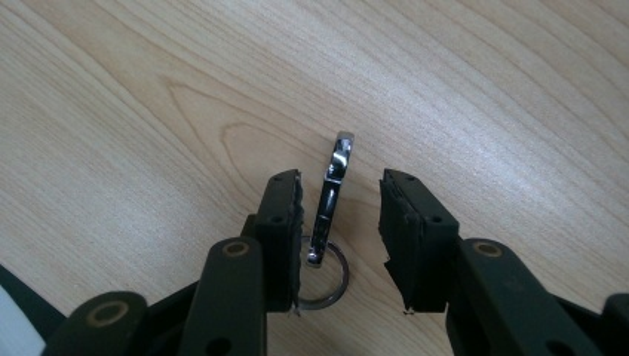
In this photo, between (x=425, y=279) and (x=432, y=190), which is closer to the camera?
(x=425, y=279)

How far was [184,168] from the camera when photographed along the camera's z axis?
12.7 cm

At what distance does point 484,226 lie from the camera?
0.403 feet

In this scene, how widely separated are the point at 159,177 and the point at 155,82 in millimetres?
38

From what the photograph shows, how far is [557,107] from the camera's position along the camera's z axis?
0.399ft

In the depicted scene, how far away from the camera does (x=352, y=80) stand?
0.408 ft

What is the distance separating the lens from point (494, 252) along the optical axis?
0.068m

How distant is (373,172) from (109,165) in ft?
0.343

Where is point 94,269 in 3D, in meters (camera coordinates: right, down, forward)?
(-0.088, 0.037, 0.128)

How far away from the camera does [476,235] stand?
4.84 inches

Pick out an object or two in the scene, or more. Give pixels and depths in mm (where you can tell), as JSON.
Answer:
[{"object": "thin key ring", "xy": [327, 285]}, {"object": "shiny metal clip", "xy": [333, 195], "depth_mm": 107}]

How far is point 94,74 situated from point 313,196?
100 mm

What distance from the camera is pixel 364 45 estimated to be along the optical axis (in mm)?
124

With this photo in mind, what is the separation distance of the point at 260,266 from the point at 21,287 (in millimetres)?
128

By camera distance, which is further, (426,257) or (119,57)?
(119,57)

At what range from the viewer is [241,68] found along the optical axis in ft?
0.412

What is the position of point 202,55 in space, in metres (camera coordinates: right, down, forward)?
(-0.044, -0.048, 0.126)
